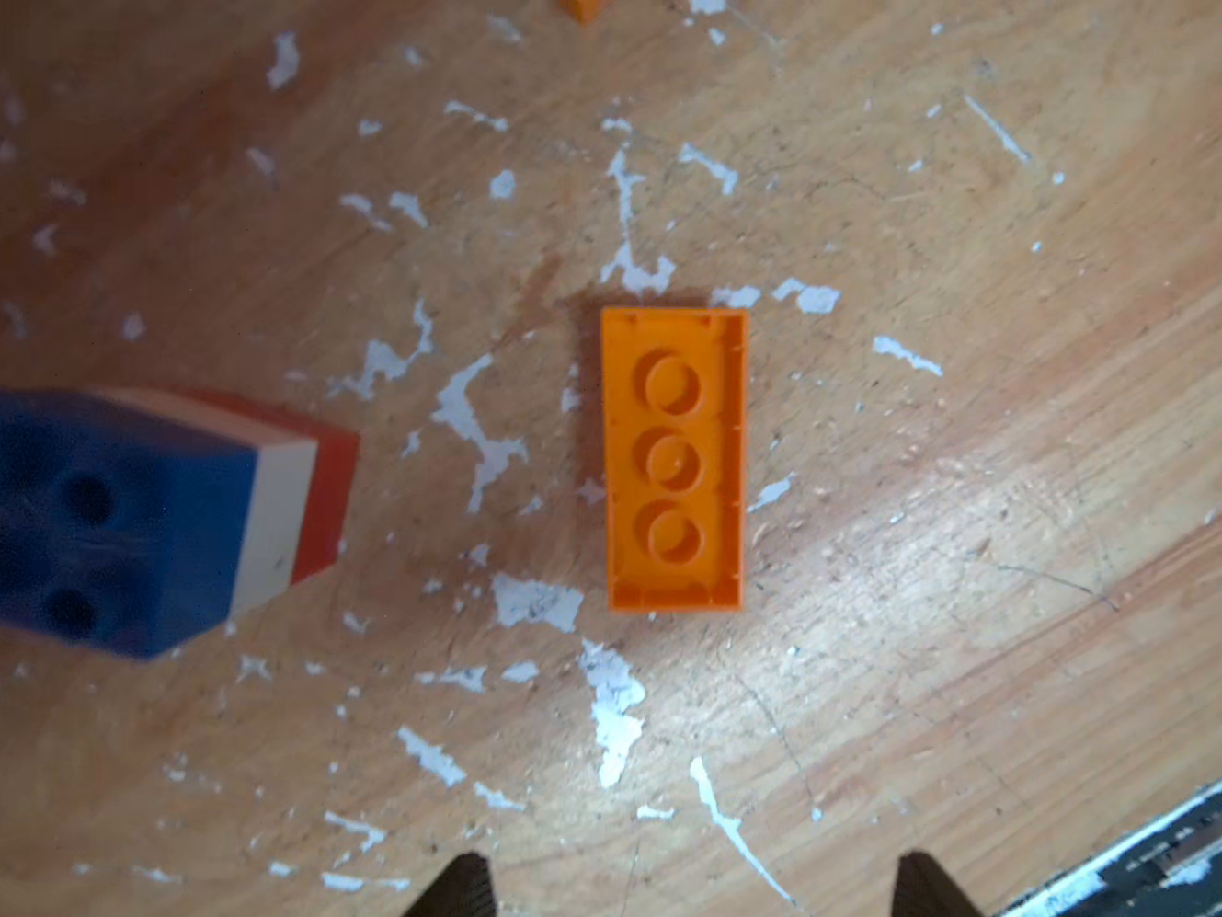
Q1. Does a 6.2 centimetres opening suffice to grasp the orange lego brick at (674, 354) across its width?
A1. Yes.

